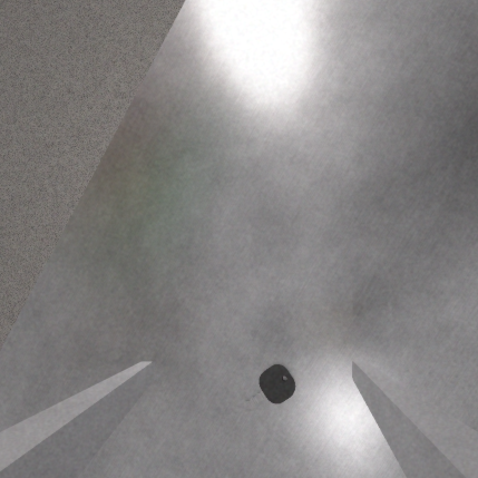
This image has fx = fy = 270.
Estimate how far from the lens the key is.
20.5 centimeters
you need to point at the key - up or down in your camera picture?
down
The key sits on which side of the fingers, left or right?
right
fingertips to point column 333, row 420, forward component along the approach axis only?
5.2 centimeters
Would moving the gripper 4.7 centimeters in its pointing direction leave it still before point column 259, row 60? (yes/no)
yes
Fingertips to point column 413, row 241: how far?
14.0 centimeters
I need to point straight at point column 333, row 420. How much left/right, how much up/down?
5.5 centimeters to the right and 5.9 centimeters down
